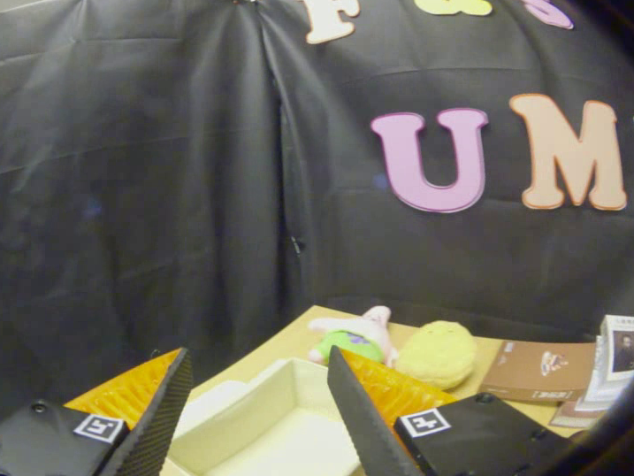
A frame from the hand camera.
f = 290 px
**what is distance of the white storage box at (231,434) to the camera**
0.305 metres.

**Depth estimate for the round yellow plush at (437,354), please.**
0.450 metres.

**please estimate depth for the wooden table at (271,353)**
0.630 metres.

